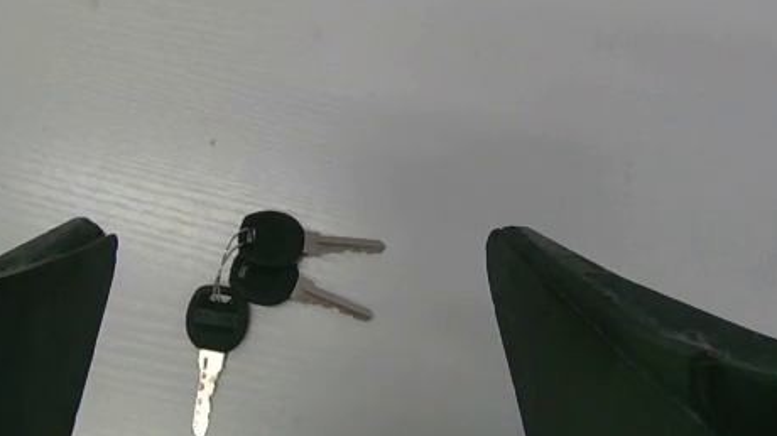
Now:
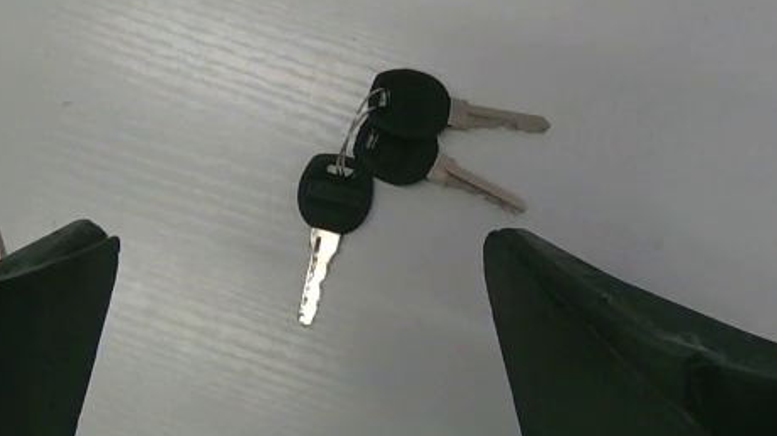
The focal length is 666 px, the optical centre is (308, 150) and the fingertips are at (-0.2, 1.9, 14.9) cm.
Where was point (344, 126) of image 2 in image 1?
[219, 261]
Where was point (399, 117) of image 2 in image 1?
[264, 250]
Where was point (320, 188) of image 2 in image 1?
[204, 315]
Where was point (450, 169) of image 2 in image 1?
[308, 289]
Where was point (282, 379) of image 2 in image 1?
out of view
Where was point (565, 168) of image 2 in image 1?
[400, 279]
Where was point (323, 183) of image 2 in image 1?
[206, 310]
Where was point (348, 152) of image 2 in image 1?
[224, 282]
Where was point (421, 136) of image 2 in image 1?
[283, 263]
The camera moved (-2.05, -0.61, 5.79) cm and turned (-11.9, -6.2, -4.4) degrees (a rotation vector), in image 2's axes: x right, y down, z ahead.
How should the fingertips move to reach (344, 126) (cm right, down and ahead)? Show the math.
Same point in image 1: (219, 261)
Lens distortion: small
With the camera's turn undone = (219, 261) rotated by (11.9, 6.2, 4.4) degrees = (290, 117)
Parallax in x = 290 - 344 = -54 px
Pixels from centre = 290 - 308 = -18 px
Depth = (focal length × move right - pixels from centre × move ahead) / parallax = (666 × (-2.05) - (-18) × 5.79) / (-54) = (-1365.3 - (-104.22)) / (-54) = -1261.08 / (-54) = 23.4 cm
Right of the camera = (x - centre x) × depth / focal length = (344 - 308) × 23.4 / 666 = 1.3 cm
Down from the camera = (y - centre y) × depth / focal length = (126 - 150) × 23.4 / 666 = -0.8 cm
From the fingertips = (right, down, depth) - fingertips = (1.3, -0.8, 23.4) - (-0.2, 1.9, 14.9) = (1.5, -2.7, 8.5) cm
Between the fingers? no
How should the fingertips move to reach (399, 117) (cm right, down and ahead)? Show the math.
Same point in image 1: (264, 250)
Lens distortion: small
With the camera's turn undone = (264, 250) rotated by (11.9, 6.2, 4.4) degrees = (334, 110)
Parallax in x = 334 - 399 = -65 px
Pixels from centre = 334 - 308 = 26 px
Depth = (focal length × move right - pixels from centre × move ahead) / parallax = (666 × (-2.05) - 26 × 5.79) / (-65) = (-1365.3 - 150.54) / (-65) = -1515.84 / (-65) = 23.3 cm
Right of the camera = (x - centre x) × depth / focal length = (399 - 308) × 23.3 / 666 = 3.2 cm
Down from the camera = (y - centre y) × depth / focal length = (117 - 150) × 23.3 / 666 = -1.2 cm
From the fingertips = (right, down, depth) - fingertips = (3.2, -1.2, 23.3) - (-0.2, 1.9, 14.9) = (3.4, -3.1, 8.4) cm
Between the fingers? no
